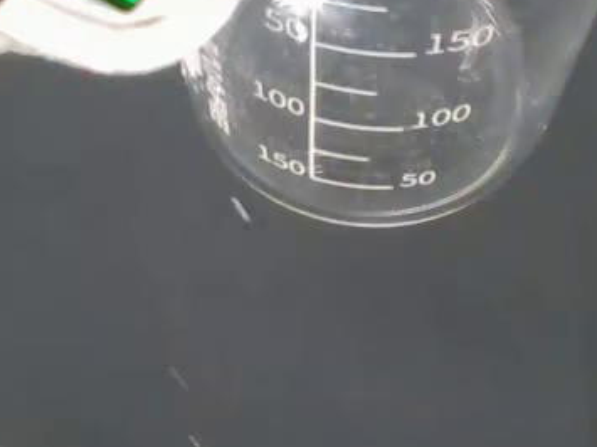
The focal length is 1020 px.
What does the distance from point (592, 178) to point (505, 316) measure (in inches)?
3.61

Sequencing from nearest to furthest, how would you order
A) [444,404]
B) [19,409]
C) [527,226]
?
[19,409], [444,404], [527,226]

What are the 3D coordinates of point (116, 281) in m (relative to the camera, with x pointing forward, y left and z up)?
(0.329, 0.058, -0.018)

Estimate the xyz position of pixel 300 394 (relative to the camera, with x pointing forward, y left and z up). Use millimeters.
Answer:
(327, -1, -54)

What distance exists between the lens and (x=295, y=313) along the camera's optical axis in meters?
0.344

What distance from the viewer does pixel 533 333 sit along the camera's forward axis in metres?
0.372

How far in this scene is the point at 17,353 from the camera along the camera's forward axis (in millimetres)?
305

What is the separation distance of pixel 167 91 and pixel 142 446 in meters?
0.139

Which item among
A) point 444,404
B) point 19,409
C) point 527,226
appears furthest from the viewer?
point 527,226

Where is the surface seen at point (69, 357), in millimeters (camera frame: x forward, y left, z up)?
(309, 68, -40)

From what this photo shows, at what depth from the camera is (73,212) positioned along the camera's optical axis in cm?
33.8

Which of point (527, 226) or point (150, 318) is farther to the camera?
point (527, 226)

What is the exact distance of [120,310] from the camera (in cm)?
32.3

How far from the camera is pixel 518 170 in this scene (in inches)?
16.44

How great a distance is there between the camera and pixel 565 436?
1.153ft

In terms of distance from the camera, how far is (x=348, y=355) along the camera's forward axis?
34.2 centimetres

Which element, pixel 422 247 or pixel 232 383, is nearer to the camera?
pixel 232 383

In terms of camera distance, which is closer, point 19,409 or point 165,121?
point 19,409

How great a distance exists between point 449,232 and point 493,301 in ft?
0.102

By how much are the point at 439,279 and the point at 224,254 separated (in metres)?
0.081

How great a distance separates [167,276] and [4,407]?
6.7 cm

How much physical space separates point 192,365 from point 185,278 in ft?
0.103

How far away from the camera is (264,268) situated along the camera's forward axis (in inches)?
13.79
